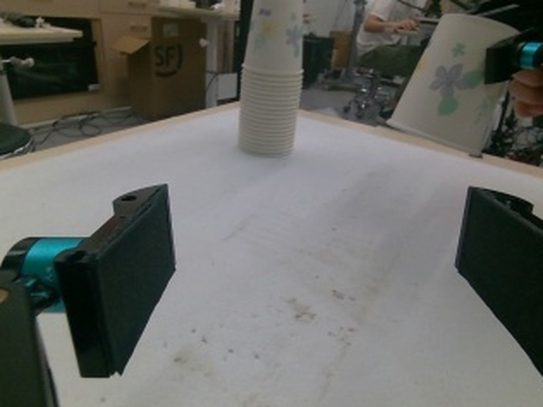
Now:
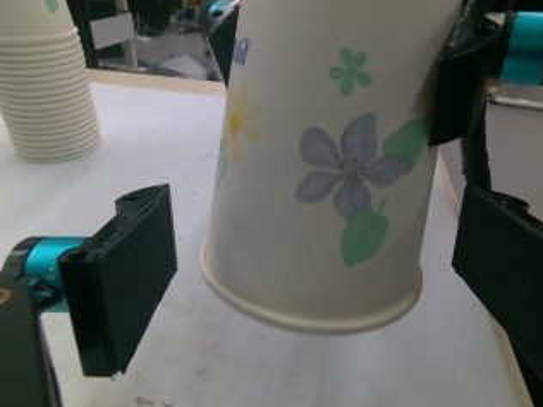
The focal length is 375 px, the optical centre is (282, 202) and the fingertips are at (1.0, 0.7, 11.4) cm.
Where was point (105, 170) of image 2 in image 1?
[295, 168]
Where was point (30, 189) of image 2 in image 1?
[250, 169]
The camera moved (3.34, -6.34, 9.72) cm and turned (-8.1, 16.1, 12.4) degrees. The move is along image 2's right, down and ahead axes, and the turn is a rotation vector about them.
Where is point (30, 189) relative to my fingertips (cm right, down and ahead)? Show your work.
In image 1: (250, 169)
Lens distortion: small
Corrected for the turn = (250, 169) rotated by (8.1, -16.1, -12.4) degrees = (124, 131)
Parallax in x = 124 - 30 = 94 px
Pixels from centre = 124 - 282 = -158 px
Depth = (focal length * move right - pixels from centre * move ahead) / parallax = (375 * 3.34 - (-158) * 9.72) / 94 = (1252.5 - (-1535.76)) / 94 = 2788.26 / 94 = 29.7 cm
Right of the camera ~ -20.2 cm
Down from the camera ~ -1.0 cm
From the fingertips = (right, down, depth) - fingertips = (-20.2, -1.0, 29.7) - (1.0, 0.7, 11.4) = (-21.2, -1.7, 18.3) cm
Would closing now pinch that exact spot? no
